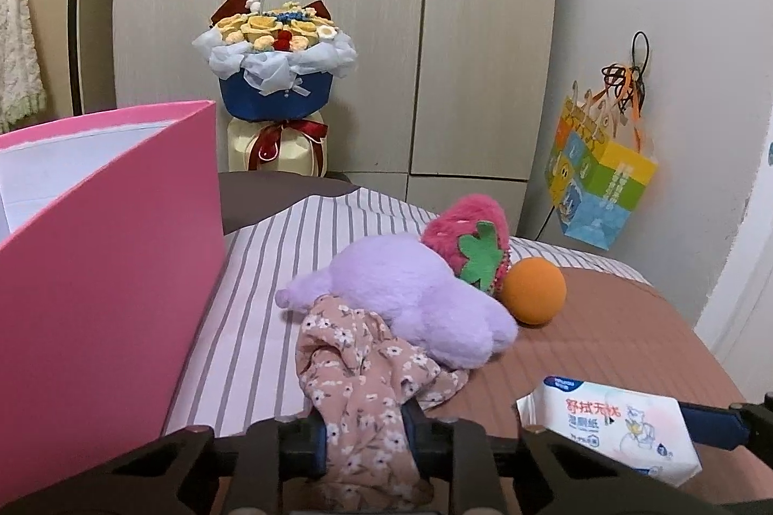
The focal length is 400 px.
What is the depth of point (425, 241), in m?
0.242
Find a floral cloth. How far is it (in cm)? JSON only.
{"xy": [359, 373], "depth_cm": 13.4}
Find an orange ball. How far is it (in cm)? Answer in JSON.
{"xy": [533, 293], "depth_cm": 21.9}
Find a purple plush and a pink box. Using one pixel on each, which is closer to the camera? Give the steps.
Purple plush: pixel (395, 278), depth ≈ 19.7 cm
Pink box: pixel (60, 346), depth ≈ 8.2 cm
Comparison: 8.2 < 19.7
Closer to the camera: pink box
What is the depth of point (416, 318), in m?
0.182
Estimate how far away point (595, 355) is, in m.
0.216
